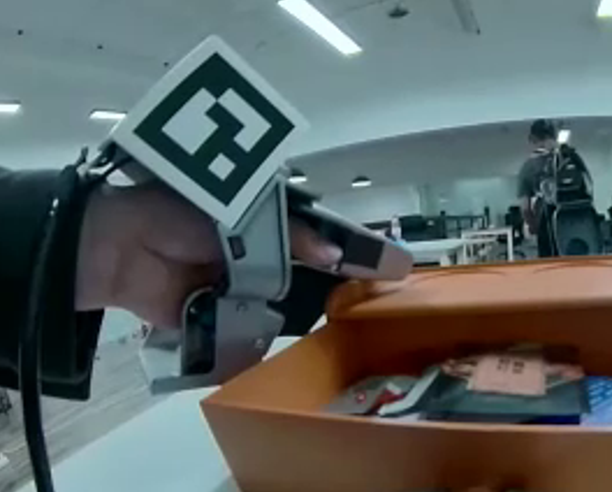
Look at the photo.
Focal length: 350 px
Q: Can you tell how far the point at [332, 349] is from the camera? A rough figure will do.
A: Depth: 23 cm.
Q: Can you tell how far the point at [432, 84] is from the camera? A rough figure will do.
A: Depth: 428 cm.
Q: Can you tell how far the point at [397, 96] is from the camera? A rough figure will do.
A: Depth: 456 cm.
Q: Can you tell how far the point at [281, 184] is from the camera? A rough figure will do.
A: Depth: 18 cm.
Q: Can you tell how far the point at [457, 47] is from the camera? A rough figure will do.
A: Depth: 402 cm.
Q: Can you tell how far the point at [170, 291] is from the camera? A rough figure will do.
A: Depth: 20 cm.
